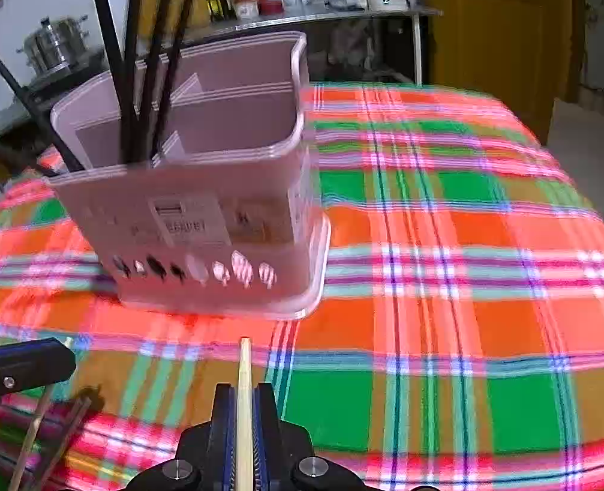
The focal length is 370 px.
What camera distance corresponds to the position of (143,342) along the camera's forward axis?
21.3cm

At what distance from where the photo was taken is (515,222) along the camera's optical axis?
0.254m

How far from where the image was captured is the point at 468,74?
1393mm

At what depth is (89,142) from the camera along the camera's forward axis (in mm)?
197

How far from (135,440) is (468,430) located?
176mm

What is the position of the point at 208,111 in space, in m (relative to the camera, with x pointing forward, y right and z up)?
(0.182, -0.046, 0.072)

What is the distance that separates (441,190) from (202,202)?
0.664 feet

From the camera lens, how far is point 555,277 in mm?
212

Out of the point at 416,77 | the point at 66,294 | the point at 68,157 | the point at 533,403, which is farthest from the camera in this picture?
the point at 416,77

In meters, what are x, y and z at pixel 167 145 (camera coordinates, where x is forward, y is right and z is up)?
(0.187, -0.071, 0.056)

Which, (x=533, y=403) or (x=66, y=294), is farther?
(x=66, y=294)

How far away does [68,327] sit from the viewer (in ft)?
0.742

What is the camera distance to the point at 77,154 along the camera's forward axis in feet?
0.643

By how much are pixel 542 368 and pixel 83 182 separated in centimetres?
26.8

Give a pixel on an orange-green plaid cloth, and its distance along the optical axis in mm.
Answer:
(453, 320), 201 mm

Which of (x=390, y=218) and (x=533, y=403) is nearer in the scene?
(x=533, y=403)

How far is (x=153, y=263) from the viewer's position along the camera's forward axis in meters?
0.209

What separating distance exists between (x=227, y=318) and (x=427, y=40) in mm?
1500
